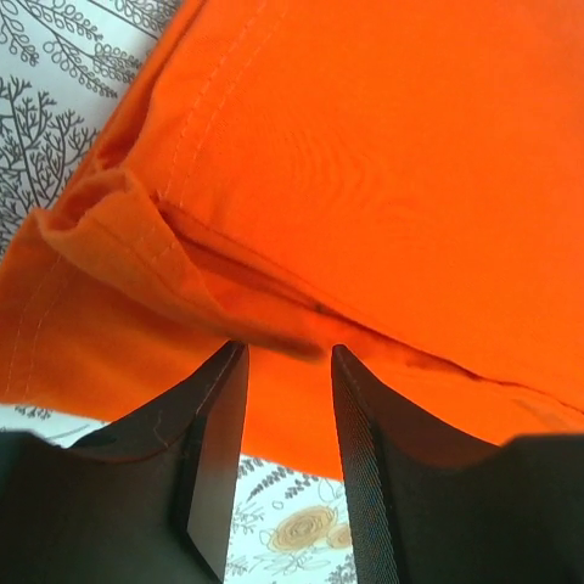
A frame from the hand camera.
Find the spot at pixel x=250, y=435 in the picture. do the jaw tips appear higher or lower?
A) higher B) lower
A
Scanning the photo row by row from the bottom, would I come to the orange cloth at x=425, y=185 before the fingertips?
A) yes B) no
B
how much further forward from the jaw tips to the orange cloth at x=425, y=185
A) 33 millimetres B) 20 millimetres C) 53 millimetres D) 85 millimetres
C
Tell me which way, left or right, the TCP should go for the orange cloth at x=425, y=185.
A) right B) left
A
